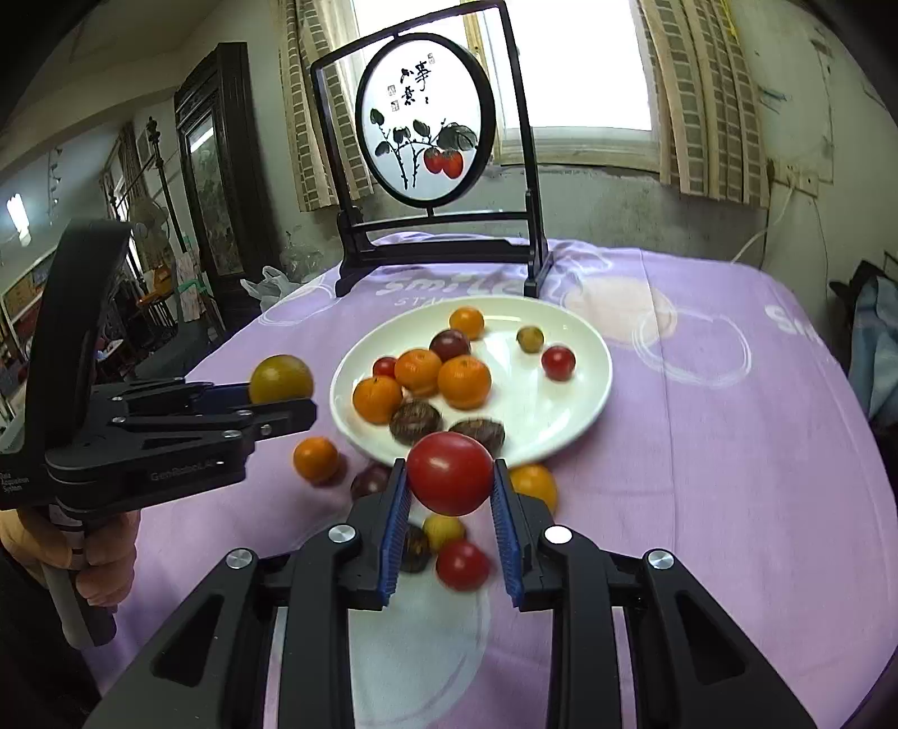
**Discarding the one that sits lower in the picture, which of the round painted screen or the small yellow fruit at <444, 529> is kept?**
the round painted screen

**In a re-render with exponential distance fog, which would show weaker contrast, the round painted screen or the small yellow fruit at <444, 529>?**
the round painted screen

